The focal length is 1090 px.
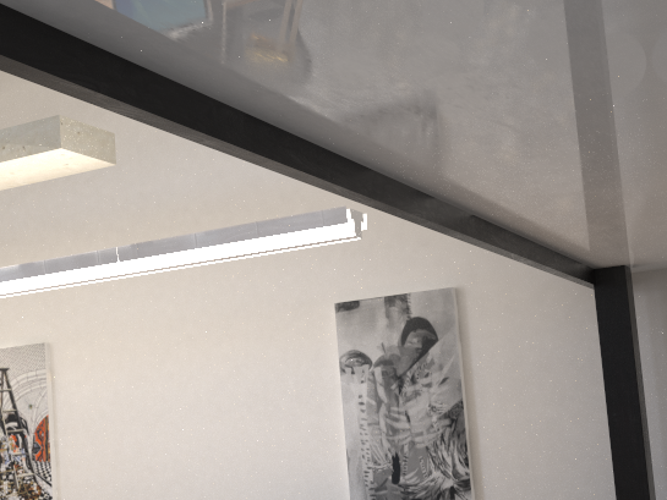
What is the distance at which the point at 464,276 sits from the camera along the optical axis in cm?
605

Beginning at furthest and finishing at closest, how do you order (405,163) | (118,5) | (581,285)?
(581,285) → (405,163) → (118,5)

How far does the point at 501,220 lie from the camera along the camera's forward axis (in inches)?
152

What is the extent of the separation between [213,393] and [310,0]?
5.11 m

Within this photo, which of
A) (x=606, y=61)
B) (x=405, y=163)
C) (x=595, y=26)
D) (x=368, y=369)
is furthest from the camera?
(x=368, y=369)

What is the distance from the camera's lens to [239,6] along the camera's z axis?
1.78m

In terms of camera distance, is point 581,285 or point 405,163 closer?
point 405,163

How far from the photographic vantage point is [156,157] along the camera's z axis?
7.06m

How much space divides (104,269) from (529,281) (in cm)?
227

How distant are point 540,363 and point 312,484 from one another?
5.04 feet

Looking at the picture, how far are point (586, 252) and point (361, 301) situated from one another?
1.76 meters

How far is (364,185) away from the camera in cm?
288

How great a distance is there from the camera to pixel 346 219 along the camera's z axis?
455cm

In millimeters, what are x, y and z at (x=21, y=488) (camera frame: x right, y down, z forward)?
(-2101, 1605, 7189)

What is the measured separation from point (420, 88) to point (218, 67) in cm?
46

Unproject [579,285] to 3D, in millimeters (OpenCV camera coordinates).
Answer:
(1303, 190, 5766)

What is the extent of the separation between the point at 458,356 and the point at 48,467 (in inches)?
116

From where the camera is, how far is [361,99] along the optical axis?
2.32 metres

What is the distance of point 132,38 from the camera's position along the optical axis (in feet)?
6.15

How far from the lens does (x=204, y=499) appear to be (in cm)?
662

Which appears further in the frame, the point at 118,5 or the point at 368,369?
the point at 368,369

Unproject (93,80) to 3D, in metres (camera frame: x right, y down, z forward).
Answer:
(-0.41, -0.29, 1.87)

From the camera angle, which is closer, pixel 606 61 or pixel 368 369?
pixel 606 61
